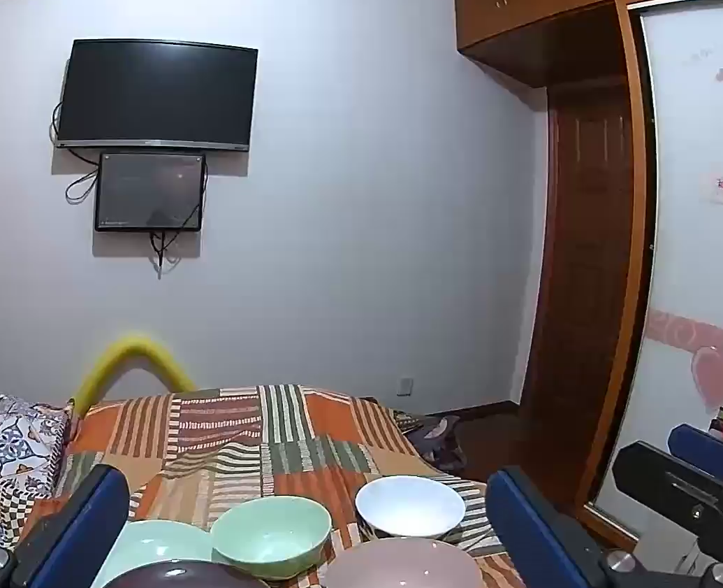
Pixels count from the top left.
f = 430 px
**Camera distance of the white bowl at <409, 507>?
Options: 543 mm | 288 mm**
543 mm

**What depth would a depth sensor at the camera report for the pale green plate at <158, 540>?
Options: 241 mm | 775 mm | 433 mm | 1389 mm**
433 mm

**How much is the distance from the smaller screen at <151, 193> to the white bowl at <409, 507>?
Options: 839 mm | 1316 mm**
1316 mm

